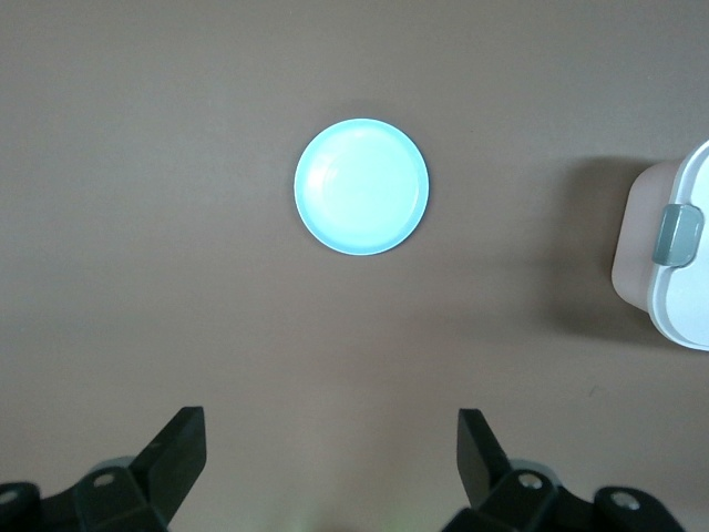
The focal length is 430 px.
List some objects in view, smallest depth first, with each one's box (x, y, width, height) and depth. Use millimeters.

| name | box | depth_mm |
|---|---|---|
| white plastic food container | [612, 142, 97, 208] | 459 |
| light blue round lid | [295, 119, 134, 136] | 601 |

